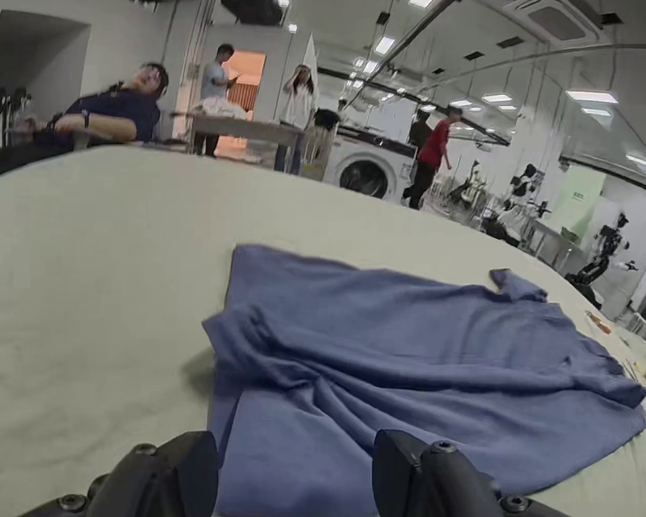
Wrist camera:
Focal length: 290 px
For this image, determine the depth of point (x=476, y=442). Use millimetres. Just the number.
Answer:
173
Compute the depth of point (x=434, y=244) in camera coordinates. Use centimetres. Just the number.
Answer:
67.8
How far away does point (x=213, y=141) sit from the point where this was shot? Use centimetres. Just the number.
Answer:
369.7
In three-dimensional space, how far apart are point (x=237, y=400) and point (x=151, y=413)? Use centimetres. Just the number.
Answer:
5.6
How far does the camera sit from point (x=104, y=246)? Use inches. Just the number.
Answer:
11.1
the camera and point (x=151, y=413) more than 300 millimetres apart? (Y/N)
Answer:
N
